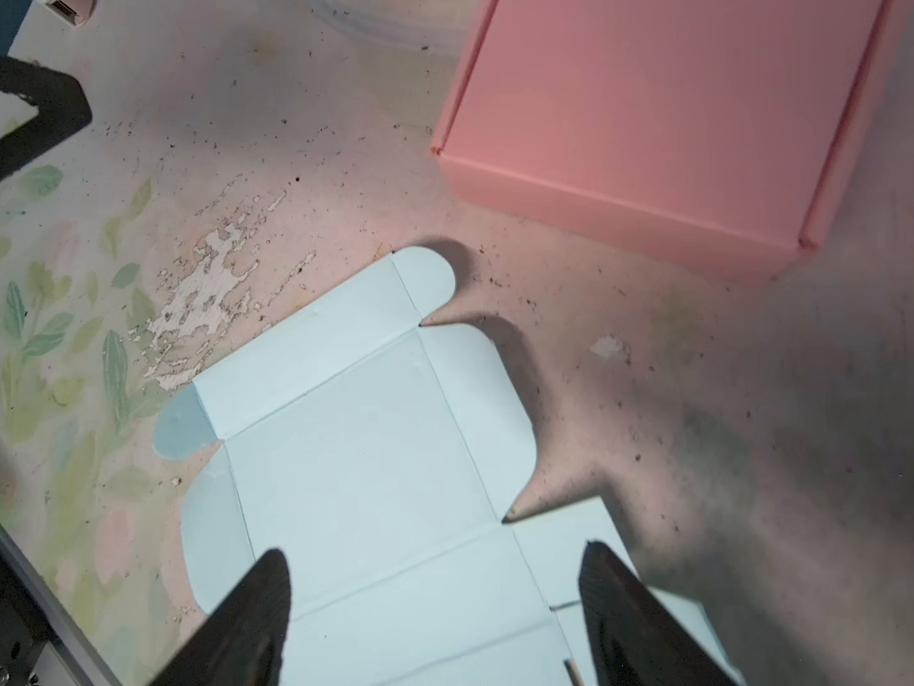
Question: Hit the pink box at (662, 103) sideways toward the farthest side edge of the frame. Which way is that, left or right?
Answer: left

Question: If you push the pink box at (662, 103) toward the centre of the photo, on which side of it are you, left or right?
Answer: right

